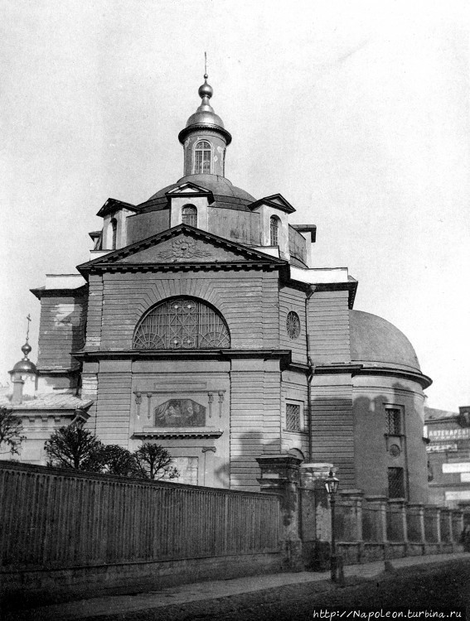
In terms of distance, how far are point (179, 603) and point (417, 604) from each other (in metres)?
4.36

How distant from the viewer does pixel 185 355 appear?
33.2 m

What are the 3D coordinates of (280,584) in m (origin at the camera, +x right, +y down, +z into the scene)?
(1.07, 6.44, 18.39)

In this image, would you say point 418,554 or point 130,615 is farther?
point 418,554

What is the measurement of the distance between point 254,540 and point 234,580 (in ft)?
7.26

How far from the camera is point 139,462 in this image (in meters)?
28.2

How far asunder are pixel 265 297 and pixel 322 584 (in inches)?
672

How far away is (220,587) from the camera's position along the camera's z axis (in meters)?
17.5

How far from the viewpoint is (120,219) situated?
40.2 meters

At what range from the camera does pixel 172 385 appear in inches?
1310

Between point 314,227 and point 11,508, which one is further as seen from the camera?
point 314,227

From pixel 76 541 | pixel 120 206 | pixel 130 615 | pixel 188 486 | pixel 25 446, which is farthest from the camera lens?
pixel 120 206

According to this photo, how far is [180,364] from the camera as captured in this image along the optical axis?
110ft

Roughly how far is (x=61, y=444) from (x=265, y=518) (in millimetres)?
7093

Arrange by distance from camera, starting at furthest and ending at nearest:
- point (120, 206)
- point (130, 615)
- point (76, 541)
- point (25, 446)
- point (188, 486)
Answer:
1. point (120, 206)
2. point (25, 446)
3. point (188, 486)
4. point (76, 541)
5. point (130, 615)

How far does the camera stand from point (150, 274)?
34594 millimetres

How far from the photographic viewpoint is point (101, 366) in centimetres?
3344

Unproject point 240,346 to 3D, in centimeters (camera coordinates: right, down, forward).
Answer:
(25, 154, 3338)

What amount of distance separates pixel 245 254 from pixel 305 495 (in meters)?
13.5

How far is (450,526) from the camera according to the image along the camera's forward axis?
36.2 metres

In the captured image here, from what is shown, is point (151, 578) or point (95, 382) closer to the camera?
point (151, 578)

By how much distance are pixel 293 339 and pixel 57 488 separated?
23.1 meters

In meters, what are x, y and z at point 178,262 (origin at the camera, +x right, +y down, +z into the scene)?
(-2.48, -2.13, 34.34)
